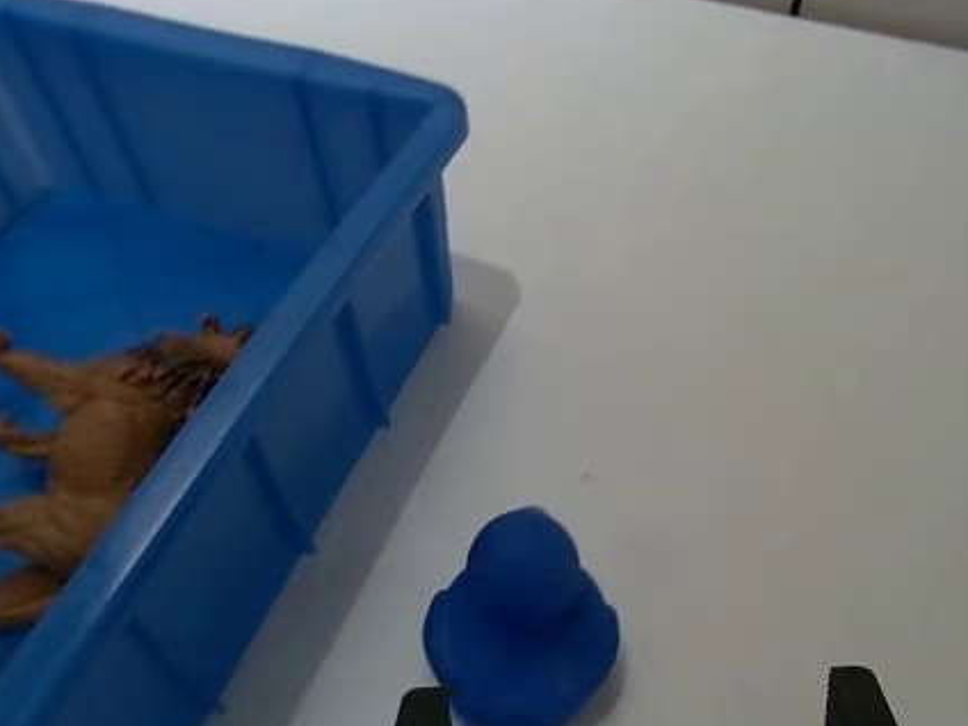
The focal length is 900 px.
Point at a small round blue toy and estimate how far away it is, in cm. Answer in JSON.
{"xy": [521, 635], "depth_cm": 20.9}
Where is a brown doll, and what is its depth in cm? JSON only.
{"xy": [126, 402], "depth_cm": 23.4}
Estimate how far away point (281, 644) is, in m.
0.23
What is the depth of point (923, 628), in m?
0.25
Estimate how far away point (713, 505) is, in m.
0.27
